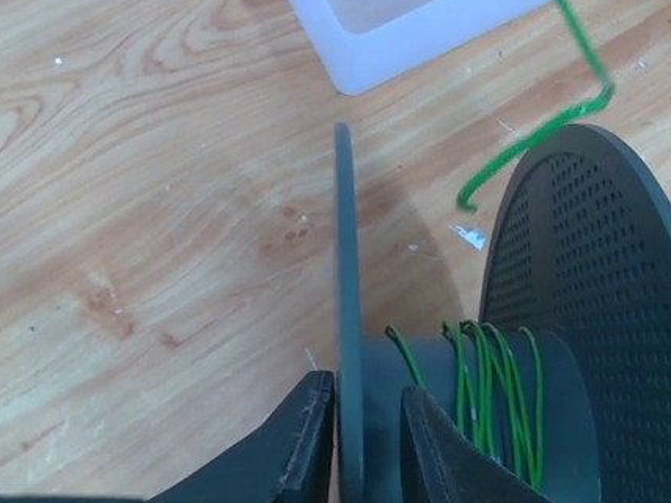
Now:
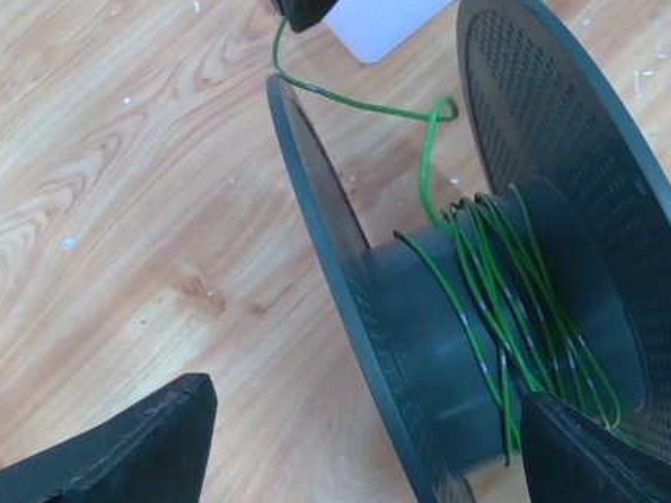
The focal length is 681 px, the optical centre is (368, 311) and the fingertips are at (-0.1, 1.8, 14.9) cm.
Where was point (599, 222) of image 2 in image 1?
[615, 416]
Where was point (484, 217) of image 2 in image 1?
[494, 364]
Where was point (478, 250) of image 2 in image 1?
[478, 401]
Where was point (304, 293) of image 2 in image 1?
[226, 334]
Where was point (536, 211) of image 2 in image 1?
[548, 376]
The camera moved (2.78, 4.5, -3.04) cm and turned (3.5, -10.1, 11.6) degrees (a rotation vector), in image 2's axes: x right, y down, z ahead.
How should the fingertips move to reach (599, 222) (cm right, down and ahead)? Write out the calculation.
Same point in image 1: (615, 416)
Lens distortion: small
Without the rotation = (615, 416) rotated by (-3.5, 10.1, -11.6) degrees = (787, 400)
Parallax in x = 787 - 599 = 188 px
Pixels from centre = 787 - 368 = 419 px
Depth = (focal length * move right - pixels from centre * move ahead) / parallax = (681 * 2.78 - 419 * (-3.04)) / 188 = (1893.18 - (-1273.76)) / 188 = 3166.94 / 188 = 16.8 cm
Right of the camera = (x - centre x) * depth / focal length = (599 - 368) * 16.8 / 681 = 5.7 cm
Down from the camera = (y - centre y) * depth / focal length = (222 - 311) * 16.8 / 681 = -2.2 cm
Offset = (right, down, depth) - fingertips = (5.7, -2.2, 16.8) - (-0.1, 1.8, 14.9) = (5.8, -4.0, 1.9) cm
Is that point where the fingertips would close? no
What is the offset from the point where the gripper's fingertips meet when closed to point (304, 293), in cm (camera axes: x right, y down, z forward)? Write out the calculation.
Same point in image 1: (226, 334)
Lens distortion: small
Without the rotation = (226, 334) rotated by (-3.5, 10.1, -11.6) degrees = (358, 390)
Parallax in y = 390 - 293 = 97 px
Pixels from centre = 390 - 311 = 79 px
Depth = (focal length * move down - pixels from centre * move ahead) / parallax = (681 * 4.5 - 79 * (-3.04)) / 97 = (3064.5 - (-240.16)) / 97 = 3304.66 / 97 = 34.1 cm
Right of the camera = (x - centre x) * depth / focal length = (304 - 368) * 34.1 / 681 = -3.2 cm
Down from the camera = (y - centre y) * depth / focal length = (293 - 311) * 34.1 / 681 = -0.9 cm
Offset = (right, down, depth) - fingertips = (-3.2, -0.9, 34.1) - (-0.1, 1.8, 14.9) = (-3.1, -2.7, 19.2) cm
Is that point where the fingertips would close? no
